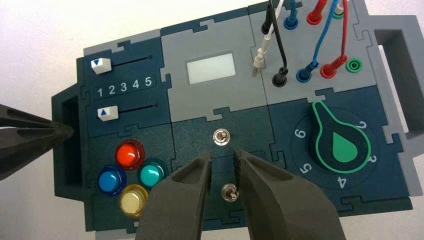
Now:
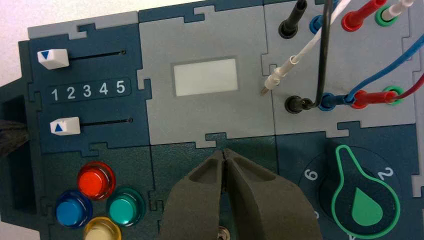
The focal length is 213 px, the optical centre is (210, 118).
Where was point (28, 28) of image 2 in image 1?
[84, 49]
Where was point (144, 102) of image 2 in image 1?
[166, 90]
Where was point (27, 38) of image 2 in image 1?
[82, 55]
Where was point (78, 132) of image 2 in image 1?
[117, 117]
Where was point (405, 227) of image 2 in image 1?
[385, 170]
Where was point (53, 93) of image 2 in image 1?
[99, 91]
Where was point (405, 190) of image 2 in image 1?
[379, 138]
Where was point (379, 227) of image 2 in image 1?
[357, 163]
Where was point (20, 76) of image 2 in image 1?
[75, 82]
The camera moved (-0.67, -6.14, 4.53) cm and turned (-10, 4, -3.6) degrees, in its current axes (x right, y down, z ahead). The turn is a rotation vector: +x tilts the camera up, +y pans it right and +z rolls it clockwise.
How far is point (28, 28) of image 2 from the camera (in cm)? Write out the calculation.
Same point in image 1: (84, 49)
Lens distortion: small
Corrected for the turn = (84, 49) rotated by (10, -4, 3.6) degrees = (58, -9)
Parallax in y = -9 - 28 = -37 px
Pixels from centre = -9 - 118 = -127 px
Depth = (focal length * move down - pixels from centre * move ahead) / parallax = (213 * (-6.14) - (-127) * 4.53) / (-37) = (-1307.82 - (-575.31)) / (-37) = -732.51 / (-37) = 19.8 cm
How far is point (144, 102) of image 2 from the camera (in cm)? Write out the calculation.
Same point in image 1: (166, 90)
Lens distortion: small
Corrected for the turn = (166, 90) rotated by (10, -4, 3.6) degrees = (151, 47)
Parallax in y = 47 - 102 = -55 px
Pixels from centre = 47 - 118 = -71 px
Depth = (focal length * move down - pixels from centre * move ahead) / parallax = (213 * (-6.14) - (-71) * 4.53) / (-55) = (-1307.82 - (-321.63)) / (-55) = -986.19 / (-55) = 17.9 cm
